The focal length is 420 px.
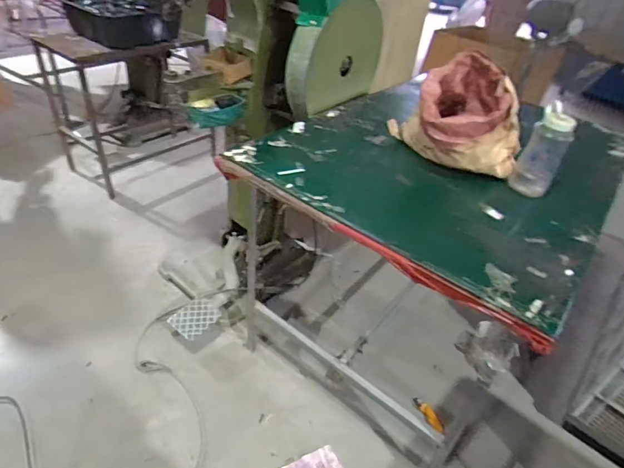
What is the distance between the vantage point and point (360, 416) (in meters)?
1.421

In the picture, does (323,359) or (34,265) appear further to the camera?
(34,265)

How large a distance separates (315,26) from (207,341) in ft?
3.753

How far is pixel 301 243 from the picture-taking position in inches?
81.40

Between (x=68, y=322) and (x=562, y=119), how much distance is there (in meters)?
1.782

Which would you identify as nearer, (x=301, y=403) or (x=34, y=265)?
(x=301, y=403)

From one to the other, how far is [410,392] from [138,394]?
1.030 meters

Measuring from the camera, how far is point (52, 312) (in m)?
1.680

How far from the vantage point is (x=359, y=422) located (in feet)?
4.611

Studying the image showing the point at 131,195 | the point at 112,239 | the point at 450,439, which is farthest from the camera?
the point at 131,195

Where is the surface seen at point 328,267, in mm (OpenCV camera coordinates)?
(82, 164, 2052)

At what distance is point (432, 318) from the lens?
1.670 m

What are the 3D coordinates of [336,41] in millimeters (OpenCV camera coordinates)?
(82, -639, 1401)

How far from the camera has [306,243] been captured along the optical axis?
84.04 inches

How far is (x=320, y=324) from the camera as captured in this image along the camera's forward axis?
1.783 meters

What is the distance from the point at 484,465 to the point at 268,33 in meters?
1.573

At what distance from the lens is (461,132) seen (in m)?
1.029

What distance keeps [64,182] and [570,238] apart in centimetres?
233.8

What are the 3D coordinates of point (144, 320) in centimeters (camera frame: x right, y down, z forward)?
(-65.3, 34.0, 164.9)

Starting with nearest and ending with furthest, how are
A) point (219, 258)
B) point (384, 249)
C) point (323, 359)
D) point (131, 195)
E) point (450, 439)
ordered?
point (384, 249) < point (450, 439) < point (323, 359) < point (219, 258) < point (131, 195)

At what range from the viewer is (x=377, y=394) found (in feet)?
4.002

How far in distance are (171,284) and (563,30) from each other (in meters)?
2.201

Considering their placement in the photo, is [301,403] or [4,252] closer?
[301,403]
